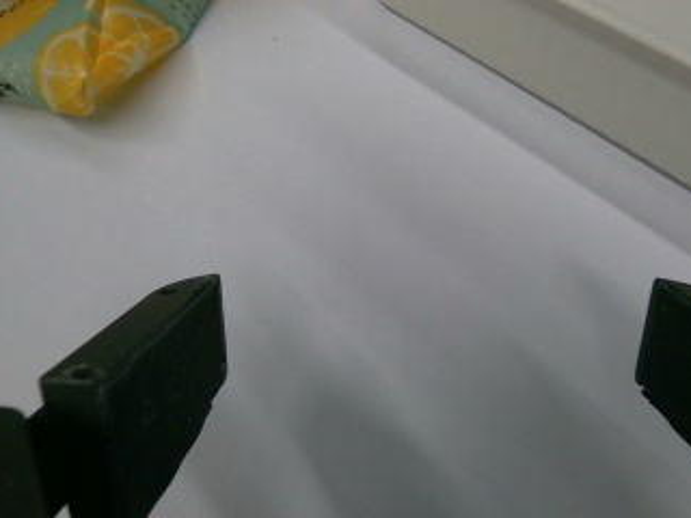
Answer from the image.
(1) Now determine: the point at 286,493 or the point at 240,240, which is farther from the camera?
Solution: the point at 240,240
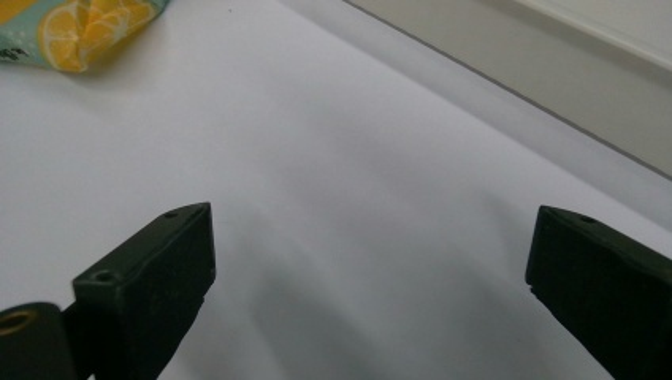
(2) Now determine: the point at 192,284 or the point at 325,140, which is farther from the camera?
Solution: the point at 325,140
